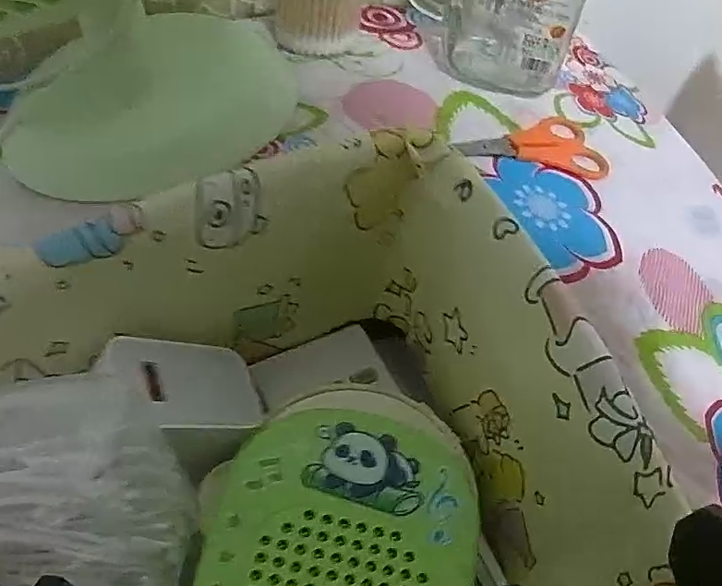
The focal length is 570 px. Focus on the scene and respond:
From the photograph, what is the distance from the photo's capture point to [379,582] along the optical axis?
130mm

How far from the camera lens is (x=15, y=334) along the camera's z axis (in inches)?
4.93

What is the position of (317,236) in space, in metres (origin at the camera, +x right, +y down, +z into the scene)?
(-0.012, -0.016, 0.158)

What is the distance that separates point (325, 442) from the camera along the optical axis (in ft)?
0.491

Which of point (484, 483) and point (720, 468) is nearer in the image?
point (484, 483)

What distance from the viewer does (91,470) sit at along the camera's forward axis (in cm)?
10.8

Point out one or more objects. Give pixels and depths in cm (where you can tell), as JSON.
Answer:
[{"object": "fabric storage box", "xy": [502, 304], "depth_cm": 14.5}, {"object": "clear plastic packet", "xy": [50, 497]}, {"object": "white charger", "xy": [179, 387], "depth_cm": 14.2}, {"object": "green panda speaker", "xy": [331, 580], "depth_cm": 12.9}, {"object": "scissors", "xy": [558, 147], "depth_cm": 32.6}]

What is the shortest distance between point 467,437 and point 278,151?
0.183 meters

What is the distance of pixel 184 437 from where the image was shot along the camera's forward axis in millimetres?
135

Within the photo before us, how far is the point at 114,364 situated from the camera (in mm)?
132

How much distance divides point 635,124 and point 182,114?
30.0 centimetres

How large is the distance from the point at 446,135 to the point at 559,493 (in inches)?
8.99

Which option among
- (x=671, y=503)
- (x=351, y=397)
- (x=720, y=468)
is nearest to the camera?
(x=671, y=503)

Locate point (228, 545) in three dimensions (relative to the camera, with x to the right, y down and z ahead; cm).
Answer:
(-3.3, 6.3, 13.0)

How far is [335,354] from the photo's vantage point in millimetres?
192

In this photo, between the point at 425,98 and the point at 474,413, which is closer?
the point at 474,413

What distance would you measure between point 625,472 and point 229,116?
251mm

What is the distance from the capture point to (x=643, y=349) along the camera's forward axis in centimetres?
24.8
